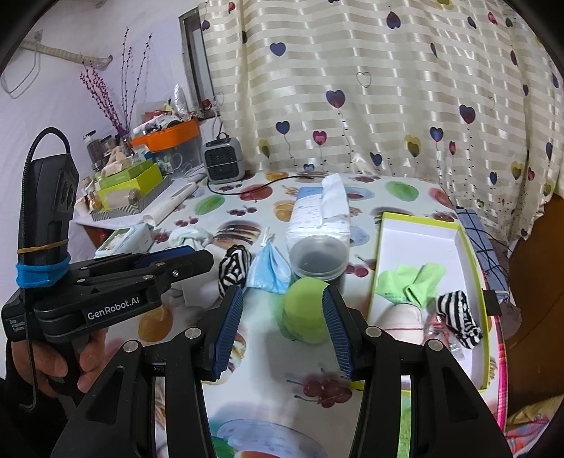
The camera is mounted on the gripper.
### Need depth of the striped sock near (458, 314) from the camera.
Approx. 6.1 inches.

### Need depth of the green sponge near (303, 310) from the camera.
Approx. 7.5 inches.

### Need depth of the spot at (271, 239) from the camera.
Approx. 15.1 inches.

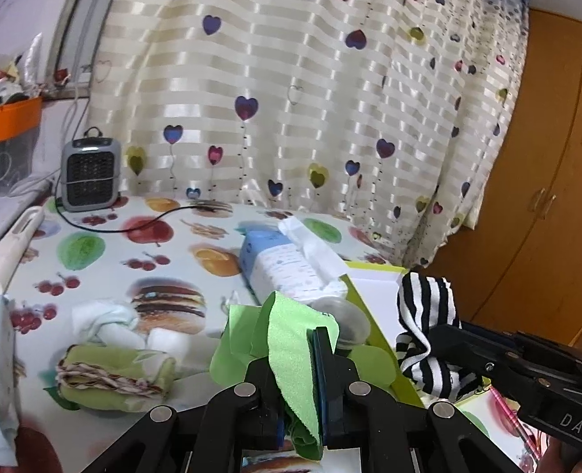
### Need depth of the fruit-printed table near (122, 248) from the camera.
Approx. 14.0 inches.

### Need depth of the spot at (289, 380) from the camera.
Approx. 3.1 inches.

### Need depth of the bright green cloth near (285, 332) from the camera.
Approx. 4.1 inches.

